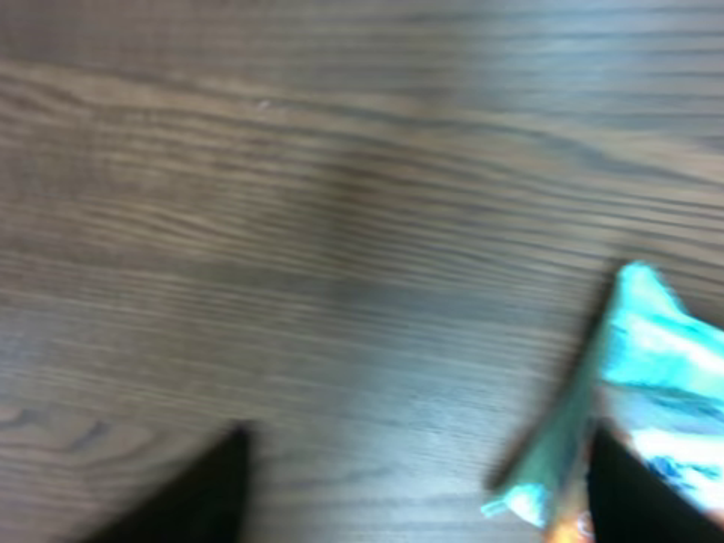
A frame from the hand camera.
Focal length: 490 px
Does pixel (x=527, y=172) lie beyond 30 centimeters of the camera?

no

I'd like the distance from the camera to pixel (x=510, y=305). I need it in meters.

approximately 0.198 meters

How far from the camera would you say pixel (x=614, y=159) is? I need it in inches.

approximately 6.8 inches

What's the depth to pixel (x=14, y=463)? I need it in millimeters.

approximately 277 millimeters

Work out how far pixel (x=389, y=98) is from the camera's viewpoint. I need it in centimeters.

approximately 18.2 centimeters

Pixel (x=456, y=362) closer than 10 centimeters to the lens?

no

